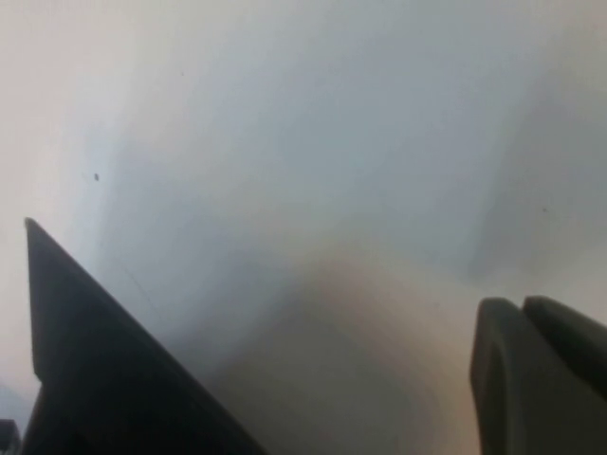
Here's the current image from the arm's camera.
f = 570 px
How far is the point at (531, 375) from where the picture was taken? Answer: About 8.5 centimetres
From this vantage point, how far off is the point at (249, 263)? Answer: About 24.8 centimetres
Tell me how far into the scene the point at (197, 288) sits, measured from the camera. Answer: About 26.6 centimetres
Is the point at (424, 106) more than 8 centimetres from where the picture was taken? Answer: Yes
